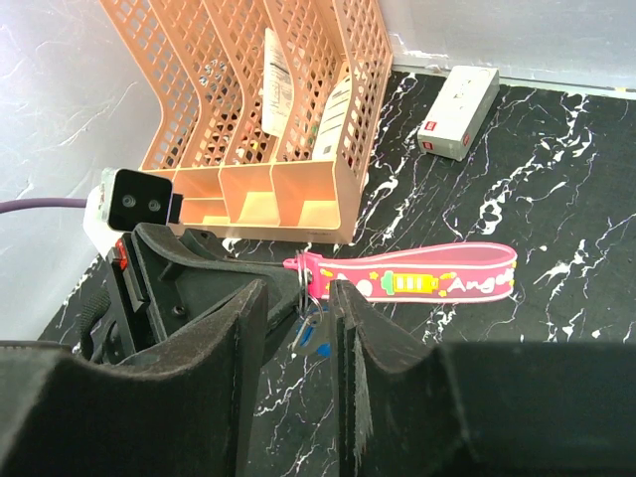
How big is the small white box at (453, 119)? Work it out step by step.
Actual size ≈ 11.7 cm
Edges: (437, 153), (480, 68)
Size in pixels = sqrt((480 - 437)^2 + (153 - 68)^2) = 95 px
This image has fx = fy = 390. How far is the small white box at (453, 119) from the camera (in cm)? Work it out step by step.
Depth = focal length * actual size / size in pixels = 390 * 11.7 / 95 = 48.0 cm
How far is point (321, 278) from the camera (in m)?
0.17
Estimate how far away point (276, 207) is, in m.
0.48
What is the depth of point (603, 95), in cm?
43.0
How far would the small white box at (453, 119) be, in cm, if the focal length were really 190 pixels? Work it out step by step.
Depth = focal length * actual size / size in pixels = 190 * 11.7 / 95 = 23.4 cm
